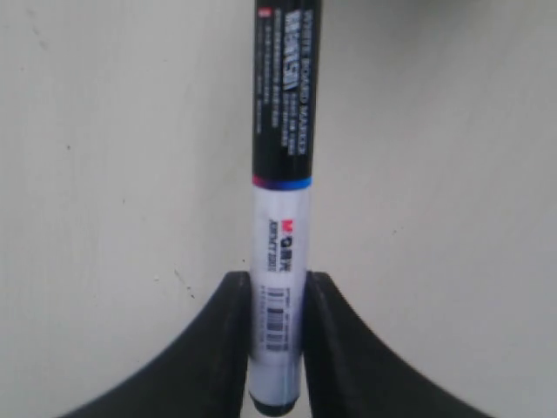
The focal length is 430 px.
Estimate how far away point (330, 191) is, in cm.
17.4
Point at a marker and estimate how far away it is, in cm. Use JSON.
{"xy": [287, 23], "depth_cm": 8.6}
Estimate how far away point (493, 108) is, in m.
0.149
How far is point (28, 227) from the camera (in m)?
0.208
